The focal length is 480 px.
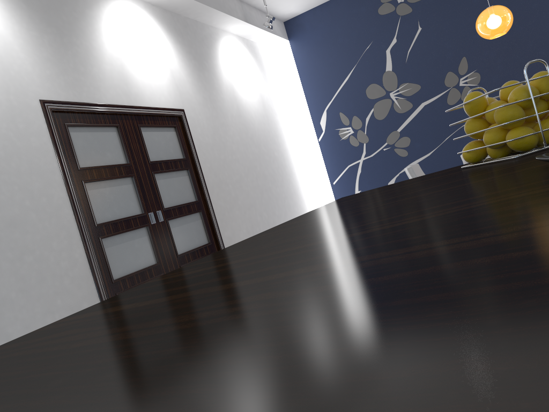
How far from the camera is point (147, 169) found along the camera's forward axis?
4305mm

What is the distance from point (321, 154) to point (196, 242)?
343cm

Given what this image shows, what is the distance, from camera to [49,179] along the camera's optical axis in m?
3.35

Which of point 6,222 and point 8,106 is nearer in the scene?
point 6,222

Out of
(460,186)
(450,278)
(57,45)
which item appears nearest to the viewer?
(450,278)

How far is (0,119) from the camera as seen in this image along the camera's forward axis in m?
3.13

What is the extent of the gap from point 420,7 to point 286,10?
1915mm

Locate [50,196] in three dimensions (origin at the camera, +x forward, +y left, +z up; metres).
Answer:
(3.32, 1.57, 0.07)

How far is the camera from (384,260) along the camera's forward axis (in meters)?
0.32

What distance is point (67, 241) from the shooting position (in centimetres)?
335

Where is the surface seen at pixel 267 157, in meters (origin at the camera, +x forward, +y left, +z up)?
(6.50, 0.09, 0.66)

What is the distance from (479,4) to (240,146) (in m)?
3.72

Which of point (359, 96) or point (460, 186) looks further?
point (359, 96)

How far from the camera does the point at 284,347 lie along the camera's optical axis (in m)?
0.20

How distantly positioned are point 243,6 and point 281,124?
5.77 feet

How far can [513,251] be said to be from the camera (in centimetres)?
25

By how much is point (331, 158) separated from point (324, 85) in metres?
1.14

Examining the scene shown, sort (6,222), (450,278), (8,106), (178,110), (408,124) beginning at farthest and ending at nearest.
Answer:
1. (408,124)
2. (178,110)
3. (8,106)
4. (6,222)
5. (450,278)

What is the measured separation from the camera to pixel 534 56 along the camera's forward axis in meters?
6.14

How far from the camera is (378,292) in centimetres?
25

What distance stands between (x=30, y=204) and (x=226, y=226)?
90.7 inches

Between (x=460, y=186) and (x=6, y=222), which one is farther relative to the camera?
(x=6, y=222)

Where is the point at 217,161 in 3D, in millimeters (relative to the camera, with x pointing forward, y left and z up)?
(5345, 642, 497)
